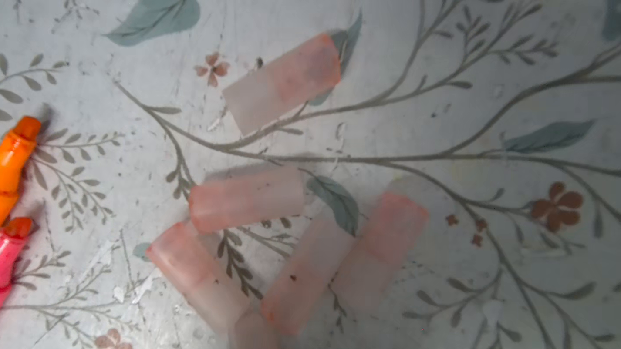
length estimate for the pen cap at (302, 74):
3.7 cm.
the pen cap at (302, 74) z-depth:
9.0 cm.
